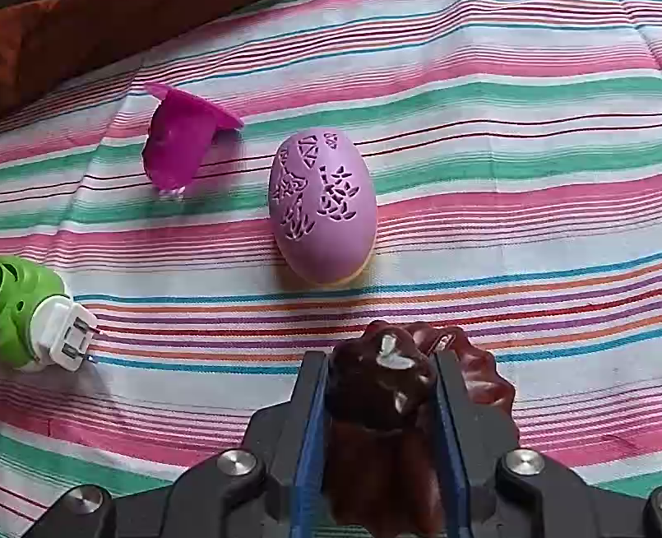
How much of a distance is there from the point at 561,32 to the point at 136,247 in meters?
0.251

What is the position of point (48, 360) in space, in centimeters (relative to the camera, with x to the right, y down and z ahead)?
(-12.4, 4.2, 19.4)

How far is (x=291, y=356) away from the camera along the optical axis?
0.608 feet

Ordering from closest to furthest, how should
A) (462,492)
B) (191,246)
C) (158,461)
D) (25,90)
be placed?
1. (462,492)
2. (158,461)
3. (191,246)
4. (25,90)

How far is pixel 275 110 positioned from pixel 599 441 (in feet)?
0.717

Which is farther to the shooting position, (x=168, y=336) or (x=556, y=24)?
(x=556, y=24)

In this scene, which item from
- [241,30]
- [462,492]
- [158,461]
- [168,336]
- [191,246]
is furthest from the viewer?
[241,30]

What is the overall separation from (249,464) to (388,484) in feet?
0.169

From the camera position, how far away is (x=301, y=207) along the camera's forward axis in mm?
187

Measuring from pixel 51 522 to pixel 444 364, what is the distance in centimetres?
8.5

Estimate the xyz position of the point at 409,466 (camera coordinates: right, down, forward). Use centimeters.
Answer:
(1.8, 4.8, 11.5)

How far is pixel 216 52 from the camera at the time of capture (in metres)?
0.309

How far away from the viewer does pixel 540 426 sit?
0.476 feet

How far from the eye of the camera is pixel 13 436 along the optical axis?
196 millimetres

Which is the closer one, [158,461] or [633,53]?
[158,461]

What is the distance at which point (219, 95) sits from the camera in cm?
28.0

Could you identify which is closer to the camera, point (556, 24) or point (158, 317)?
point (158, 317)

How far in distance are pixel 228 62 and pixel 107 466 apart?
24.0cm

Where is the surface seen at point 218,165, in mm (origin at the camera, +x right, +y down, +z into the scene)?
(-58, -52, 251)

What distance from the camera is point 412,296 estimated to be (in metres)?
0.184

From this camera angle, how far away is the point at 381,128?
232mm

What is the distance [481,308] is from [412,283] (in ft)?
0.091

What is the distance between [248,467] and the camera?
80 millimetres
